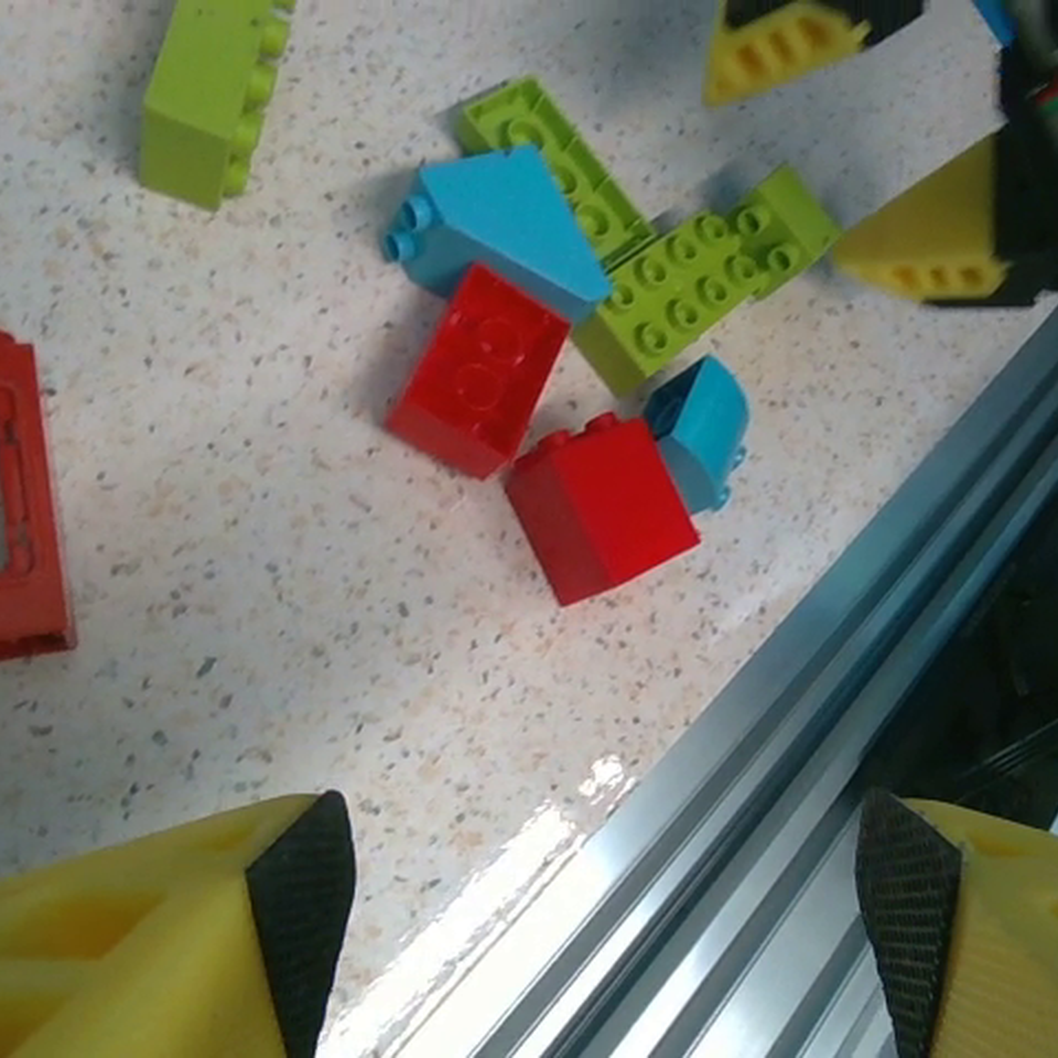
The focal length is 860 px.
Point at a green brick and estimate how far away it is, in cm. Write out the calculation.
Position in the image: (783, 230)
Edge pixels: (747, 199), (804, 269)
Size in the image = √((804 - 747)² + (269 - 199)²) = 90 px
Real size ≈ 3.0 cm
Depth = focal length · real size / size in the image = 860 · 3.0 / 90 = 28.7 cm
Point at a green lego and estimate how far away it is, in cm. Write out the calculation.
Position in the image: (214, 67)
Edge pixels: (153, 76), (261, 107)
Size in the image = √((261 - 153)² + (107 - 76)²) = 112 px
Real size ≈ 2.5 cm
Depth = focal length · real size / size in the image = 860 · 2.5 / 112 = 19.2 cm
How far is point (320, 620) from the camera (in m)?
0.211
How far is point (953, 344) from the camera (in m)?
0.359
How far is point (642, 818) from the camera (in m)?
0.240
